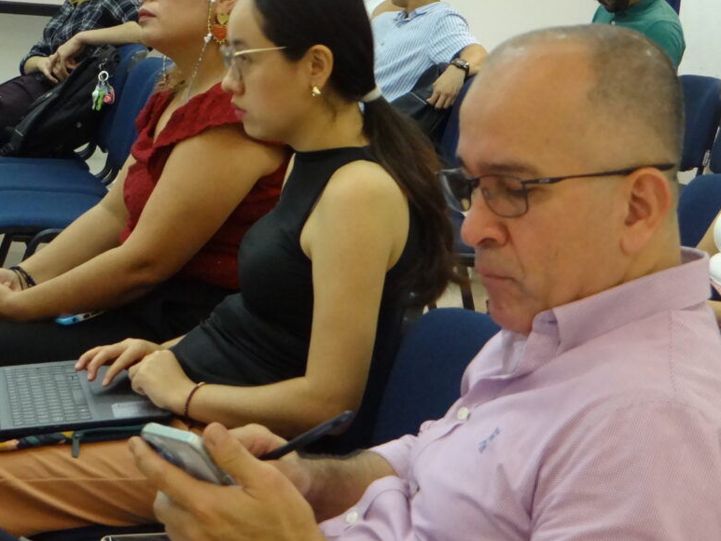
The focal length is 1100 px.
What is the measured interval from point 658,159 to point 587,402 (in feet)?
0.81

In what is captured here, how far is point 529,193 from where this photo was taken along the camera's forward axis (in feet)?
3.49

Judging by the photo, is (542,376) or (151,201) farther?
(151,201)

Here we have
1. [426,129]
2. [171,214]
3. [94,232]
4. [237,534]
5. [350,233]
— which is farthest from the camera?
[426,129]

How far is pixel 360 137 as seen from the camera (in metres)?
1.75

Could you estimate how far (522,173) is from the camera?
3.48 feet

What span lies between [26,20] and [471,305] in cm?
410

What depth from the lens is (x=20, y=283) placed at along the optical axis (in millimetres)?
2327

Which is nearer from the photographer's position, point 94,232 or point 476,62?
point 94,232

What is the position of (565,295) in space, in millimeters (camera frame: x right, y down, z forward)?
(200, 24, 1079)

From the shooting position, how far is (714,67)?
6106mm

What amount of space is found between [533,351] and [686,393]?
0.19m

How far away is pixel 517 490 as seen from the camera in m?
1.03

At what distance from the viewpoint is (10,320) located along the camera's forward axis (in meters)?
2.16

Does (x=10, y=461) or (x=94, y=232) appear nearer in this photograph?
(x=10, y=461)

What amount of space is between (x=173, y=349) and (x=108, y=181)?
7.18ft

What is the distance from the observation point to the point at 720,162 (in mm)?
3463

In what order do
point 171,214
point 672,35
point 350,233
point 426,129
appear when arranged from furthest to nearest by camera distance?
1. point 672,35
2. point 426,129
3. point 171,214
4. point 350,233

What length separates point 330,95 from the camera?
173cm

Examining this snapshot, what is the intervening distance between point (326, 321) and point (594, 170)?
0.59 metres

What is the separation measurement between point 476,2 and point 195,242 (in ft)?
17.1

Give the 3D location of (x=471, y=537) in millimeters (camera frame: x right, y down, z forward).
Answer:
(108, 260, 1077)

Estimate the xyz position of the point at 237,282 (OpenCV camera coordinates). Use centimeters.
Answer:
(-24, 2, 209)
